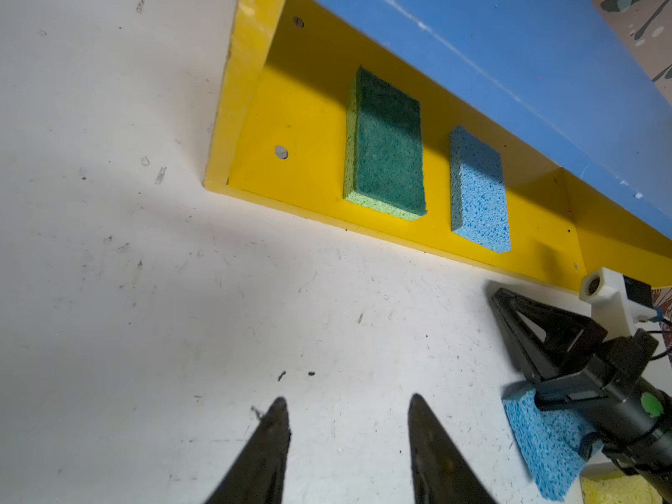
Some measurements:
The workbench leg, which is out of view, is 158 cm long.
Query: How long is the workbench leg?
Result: 158 cm
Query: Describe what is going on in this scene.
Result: A white, scuffed surface holds a yellow and blue shelf or box with sponges resting inside it. A black robotic gripper is on the right, next to another sponge on the surface. Two dark gripper fingertips also poke into view at the bottom edge.
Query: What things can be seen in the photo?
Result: Sponges, a yellow and blue shelf or box, a black robotic gripper, dark fingertips, a white surface
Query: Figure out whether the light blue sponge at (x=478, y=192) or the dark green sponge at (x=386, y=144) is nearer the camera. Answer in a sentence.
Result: The nearer one is the dark green sponge.
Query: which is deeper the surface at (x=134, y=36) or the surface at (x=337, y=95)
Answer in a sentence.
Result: The more distant is the surface at (x=337, y=95).
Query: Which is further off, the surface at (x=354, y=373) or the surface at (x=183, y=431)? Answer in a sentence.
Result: The surface at (x=354, y=373) is further.
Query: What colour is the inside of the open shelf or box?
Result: The inside is bright yellow.
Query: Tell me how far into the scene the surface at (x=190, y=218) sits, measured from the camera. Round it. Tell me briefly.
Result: 18 cm from the camera.
